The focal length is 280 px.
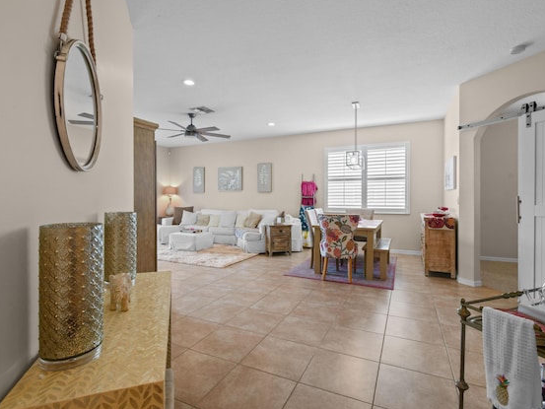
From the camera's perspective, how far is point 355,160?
470cm

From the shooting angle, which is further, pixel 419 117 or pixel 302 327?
pixel 419 117

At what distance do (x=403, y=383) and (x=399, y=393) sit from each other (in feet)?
0.35

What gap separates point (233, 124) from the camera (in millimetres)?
5968

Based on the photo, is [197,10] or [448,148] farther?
[448,148]

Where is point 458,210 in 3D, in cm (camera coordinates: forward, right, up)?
(393, 261, -8)

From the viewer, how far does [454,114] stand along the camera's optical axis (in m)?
4.19

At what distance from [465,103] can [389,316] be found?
9.81ft

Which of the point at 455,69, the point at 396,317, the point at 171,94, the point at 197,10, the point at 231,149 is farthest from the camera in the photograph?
the point at 231,149

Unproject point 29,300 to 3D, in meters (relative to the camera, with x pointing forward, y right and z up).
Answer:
(0.78, -0.67, -0.26)

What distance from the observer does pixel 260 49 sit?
2.91 meters

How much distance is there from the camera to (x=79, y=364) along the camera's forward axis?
0.72 meters

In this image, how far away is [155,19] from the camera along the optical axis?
7.81 ft

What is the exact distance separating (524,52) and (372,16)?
1890 millimetres

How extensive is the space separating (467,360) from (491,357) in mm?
933

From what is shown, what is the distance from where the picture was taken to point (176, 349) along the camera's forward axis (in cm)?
215

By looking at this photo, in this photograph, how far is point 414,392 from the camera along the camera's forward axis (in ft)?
5.50

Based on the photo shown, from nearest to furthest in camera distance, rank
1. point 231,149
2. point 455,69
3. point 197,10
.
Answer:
point 197,10, point 455,69, point 231,149

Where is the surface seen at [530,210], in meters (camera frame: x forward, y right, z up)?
(2.88, 2.66, -0.06)

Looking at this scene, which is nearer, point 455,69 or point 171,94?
point 455,69

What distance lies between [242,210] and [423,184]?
434 cm

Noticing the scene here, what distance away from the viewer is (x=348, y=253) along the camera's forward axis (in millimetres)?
3807

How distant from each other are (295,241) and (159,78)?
12.8 feet
